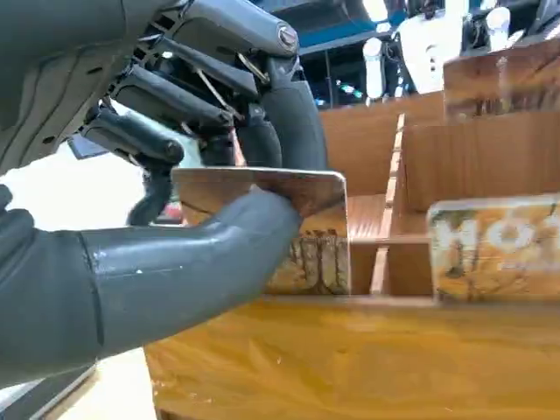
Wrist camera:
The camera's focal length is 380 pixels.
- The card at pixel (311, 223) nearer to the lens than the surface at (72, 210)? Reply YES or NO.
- YES.
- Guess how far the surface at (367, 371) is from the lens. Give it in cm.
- 12.3 centimeters.
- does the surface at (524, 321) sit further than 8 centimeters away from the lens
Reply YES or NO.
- YES.
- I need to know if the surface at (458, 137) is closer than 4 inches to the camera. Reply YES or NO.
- NO.
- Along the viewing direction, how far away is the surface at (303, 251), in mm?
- 124 millimeters.
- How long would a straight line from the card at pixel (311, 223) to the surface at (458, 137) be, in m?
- 0.137 meters.
